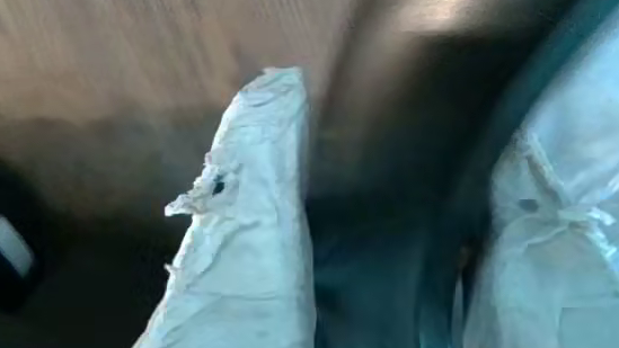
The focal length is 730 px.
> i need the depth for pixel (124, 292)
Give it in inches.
20.7 inches.
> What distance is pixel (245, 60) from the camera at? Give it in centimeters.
48.5 centimeters.
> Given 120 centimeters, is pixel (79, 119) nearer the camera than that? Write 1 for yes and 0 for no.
1
